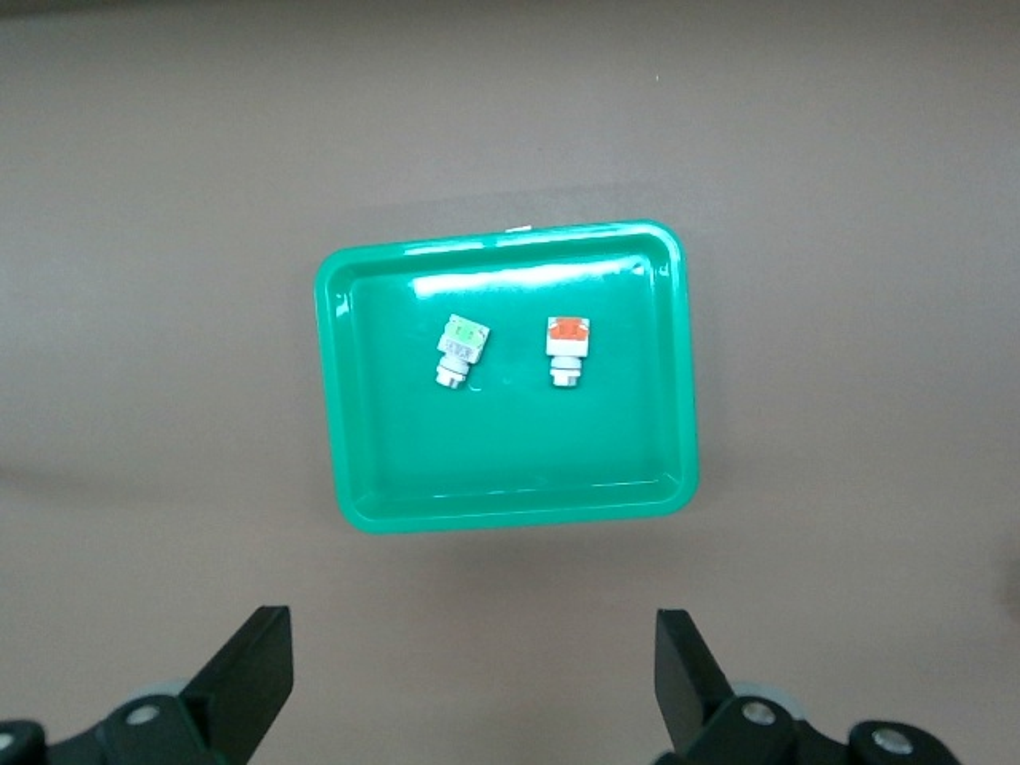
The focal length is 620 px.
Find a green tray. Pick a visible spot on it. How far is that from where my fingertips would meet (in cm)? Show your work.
Where the fingertips would meet: pixel (476, 623), depth ≈ 16.4 cm
Green tray: pixel (504, 450), depth ≈ 58.8 cm
Ahead = object depth - fingertip depth = 58.8 - 16.4 = 42.4 cm
Right of the fingertips ≈ 0.0 cm
Down from the fingertips ≈ -0.5 cm
Straight-line distance = sqrt(ahead^2 + right^2 + down^2) = sqrt(42.4^2 + 0.0^2 + (-0.5)^2) = 42.4 cm
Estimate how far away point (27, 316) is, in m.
0.603
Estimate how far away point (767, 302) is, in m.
0.562
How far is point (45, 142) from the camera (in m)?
0.587
